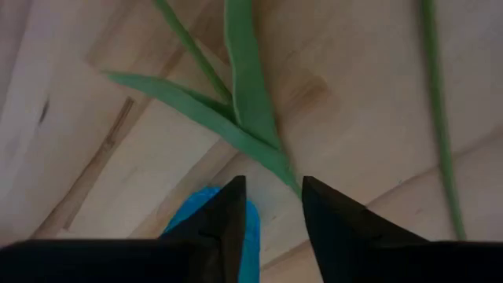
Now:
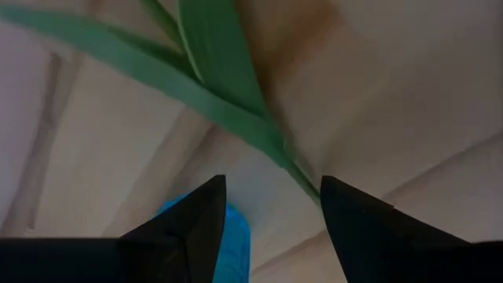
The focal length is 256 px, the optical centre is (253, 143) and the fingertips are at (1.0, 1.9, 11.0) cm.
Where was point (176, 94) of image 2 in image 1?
[219, 131]
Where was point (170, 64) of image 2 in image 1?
[222, 114]
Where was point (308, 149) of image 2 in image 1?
[304, 171]
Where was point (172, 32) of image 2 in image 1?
[223, 94]
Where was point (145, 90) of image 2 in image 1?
[192, 125]
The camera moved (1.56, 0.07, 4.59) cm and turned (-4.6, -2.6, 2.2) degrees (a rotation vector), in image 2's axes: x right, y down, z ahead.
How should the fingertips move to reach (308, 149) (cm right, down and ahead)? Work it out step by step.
In image 1: (304, 171)
Lens distortion: small, but the point shifts too little to triangulate reliably
Estimated depth ≈ 11.2 cm
Right of the camera = (x - centre x) · depth / focal length = (308 - 253) · 11.2 / 256 = 2.4 cm
Down from the camera = (y - centre y) · depth / focal length = (149 - 143) · 11.2 / 256 = 0.3 cm
Offset = (right, down, depth) - fingertips = (2.4, 0.3, 11.2) - (1.0, 1.9, 11.0) = (1.4, -1.6, 0.2) cm
If I closed now, would that point be between the fingertips? maybe
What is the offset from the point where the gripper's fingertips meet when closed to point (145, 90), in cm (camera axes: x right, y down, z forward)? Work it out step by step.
In image 1: (192, 125)
Lens distortion: small
Corrected for the turn = (192, 125) rotated by (4.6, 2.6, -2.2) degrees = (203, 107)
Disparity in x = 203 - 145 = 58 px
Pixels from centre = 203 - 253 = -50 px
Depth = (focal length · move right - pixels from centre · move ahead) / disparity = (256 · 1.56 - (-50) · 4.59) / 58 = (399.36 - (-229.5)) / 58 = 628.86 / 58 = 10.8 cm
Right of the camera = (x - centre x) · depth / focal length = (145 - 253) · 10.8 / 256 = -4.6 cm
Down from the camera = (y - centre y) · depth / focal length = (90 - 143) · 10.8 / 256 = -2.2 cm
Offset = (right, down, depth) - fingertips = (-4.6, -2.2, 10.8) - (1.0, 1.9, 11.0) = (-5.6, -4.1, -0.2) cm
If I closed now, would that point be between the fingertips? no
